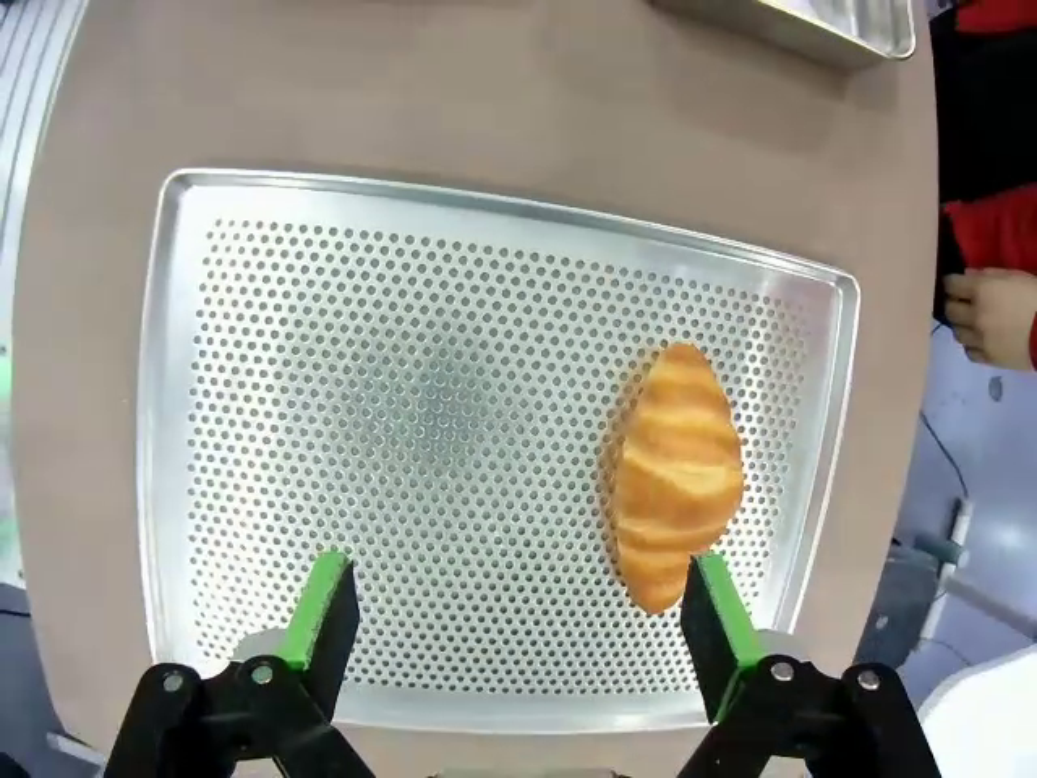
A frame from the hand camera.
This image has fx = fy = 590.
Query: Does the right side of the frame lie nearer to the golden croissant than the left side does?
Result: Yes.
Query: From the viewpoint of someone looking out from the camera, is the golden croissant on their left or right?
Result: Right.
